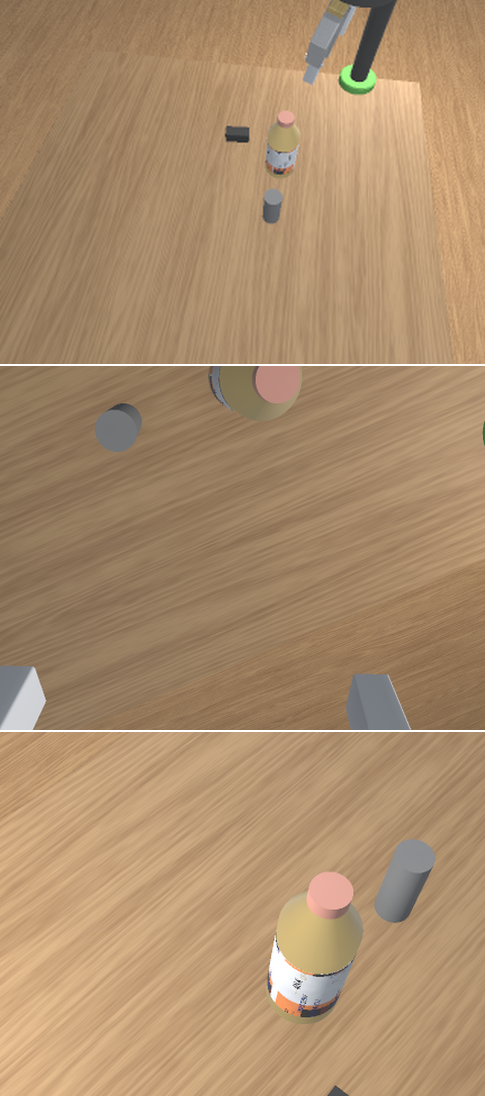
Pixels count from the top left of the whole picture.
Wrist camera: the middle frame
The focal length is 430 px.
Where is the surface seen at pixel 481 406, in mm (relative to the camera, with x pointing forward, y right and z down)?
(484, 264, -156)

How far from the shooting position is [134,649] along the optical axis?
0.527 meters

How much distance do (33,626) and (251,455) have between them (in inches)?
12.46

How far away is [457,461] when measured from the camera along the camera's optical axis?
0.504m

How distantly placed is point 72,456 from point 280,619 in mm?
307

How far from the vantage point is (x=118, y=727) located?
58.23 inches

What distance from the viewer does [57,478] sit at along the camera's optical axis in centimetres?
43.8

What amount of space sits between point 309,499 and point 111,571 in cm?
23.9

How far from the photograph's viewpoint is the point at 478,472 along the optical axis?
51.4 cm

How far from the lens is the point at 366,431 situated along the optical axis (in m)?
0.473

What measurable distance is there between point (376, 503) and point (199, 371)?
0.248 meters

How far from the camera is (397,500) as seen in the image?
20.10 inches

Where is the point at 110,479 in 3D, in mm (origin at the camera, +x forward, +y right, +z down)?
(447, -137, -71)

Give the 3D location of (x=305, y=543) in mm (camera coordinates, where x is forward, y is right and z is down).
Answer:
(512, 74, -5)

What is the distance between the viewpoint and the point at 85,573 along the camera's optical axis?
0.481 m

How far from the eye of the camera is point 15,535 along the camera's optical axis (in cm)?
45.2
